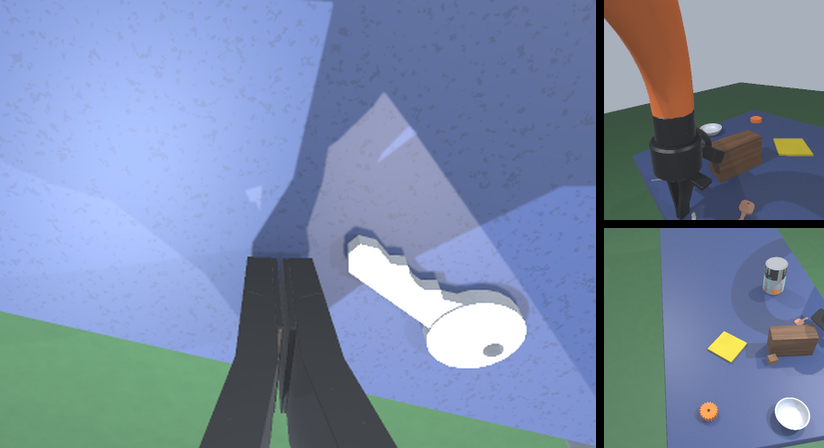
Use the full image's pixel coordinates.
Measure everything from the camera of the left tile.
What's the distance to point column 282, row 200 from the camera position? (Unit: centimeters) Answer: 9.3
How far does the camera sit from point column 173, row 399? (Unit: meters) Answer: 1.550
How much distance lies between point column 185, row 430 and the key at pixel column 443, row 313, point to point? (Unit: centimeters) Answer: 171.1
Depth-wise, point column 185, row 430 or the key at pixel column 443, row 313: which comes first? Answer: key at pixel column 443, row 313
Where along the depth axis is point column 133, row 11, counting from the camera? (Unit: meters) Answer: 0.073
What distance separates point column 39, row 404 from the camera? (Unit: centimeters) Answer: 156.1
